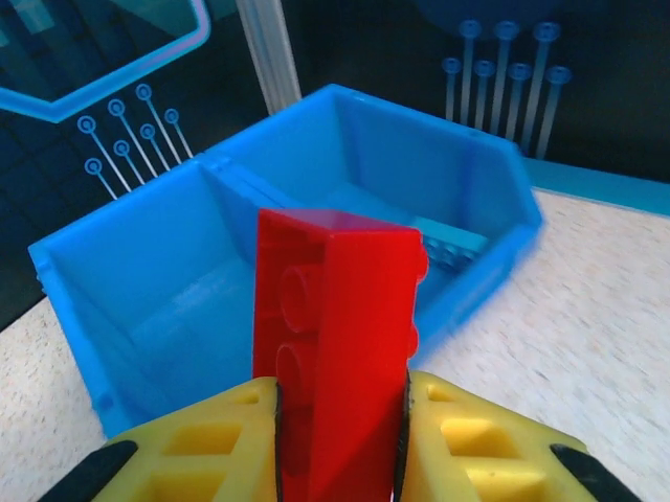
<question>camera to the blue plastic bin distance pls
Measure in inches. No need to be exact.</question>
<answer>14</answer>
